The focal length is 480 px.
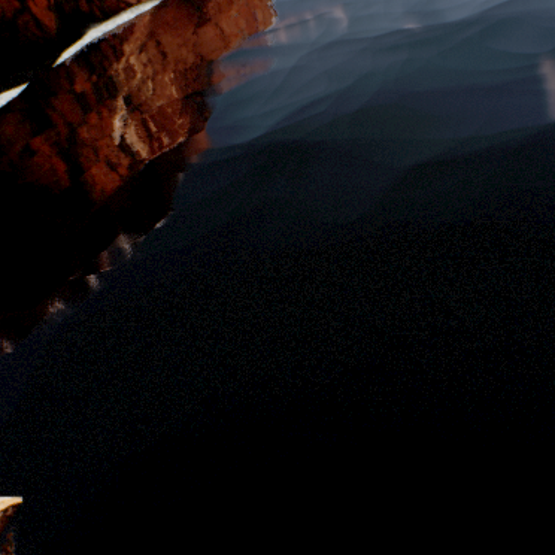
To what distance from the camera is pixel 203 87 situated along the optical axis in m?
19.0

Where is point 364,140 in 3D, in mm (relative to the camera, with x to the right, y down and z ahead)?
(2533, -3937, 13236)

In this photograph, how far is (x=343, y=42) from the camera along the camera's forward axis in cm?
1887

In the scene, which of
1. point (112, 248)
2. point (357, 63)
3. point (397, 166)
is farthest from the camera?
point (357, 63)

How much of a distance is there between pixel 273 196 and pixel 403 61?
8122mm

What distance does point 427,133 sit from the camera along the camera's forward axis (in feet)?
41.6

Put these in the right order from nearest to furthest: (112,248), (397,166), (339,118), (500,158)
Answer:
(500,158)
(397,166)
(112,248)
(339,118)

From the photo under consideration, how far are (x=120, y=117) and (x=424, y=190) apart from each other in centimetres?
1300

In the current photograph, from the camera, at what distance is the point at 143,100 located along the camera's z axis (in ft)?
64.1

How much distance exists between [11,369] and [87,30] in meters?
25.6

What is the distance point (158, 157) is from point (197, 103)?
11.9 ft

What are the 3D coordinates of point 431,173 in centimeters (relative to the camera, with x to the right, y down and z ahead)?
(387, -261, 1139)

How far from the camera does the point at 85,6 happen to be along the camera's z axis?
29.4 m

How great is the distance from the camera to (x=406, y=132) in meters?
13.0

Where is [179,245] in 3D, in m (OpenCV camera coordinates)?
(-2.34, -0.84, 12.10)

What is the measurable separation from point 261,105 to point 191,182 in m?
4.54

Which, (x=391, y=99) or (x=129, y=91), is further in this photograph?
(x=129, y=91)

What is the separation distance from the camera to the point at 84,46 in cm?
2765

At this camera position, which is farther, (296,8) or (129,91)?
(296,8)

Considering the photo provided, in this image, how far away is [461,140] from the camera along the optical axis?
12012 millimetres

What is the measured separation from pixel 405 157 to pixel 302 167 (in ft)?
9.30

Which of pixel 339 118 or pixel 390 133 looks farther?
pixel 339 118

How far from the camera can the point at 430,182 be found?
11.2 metres
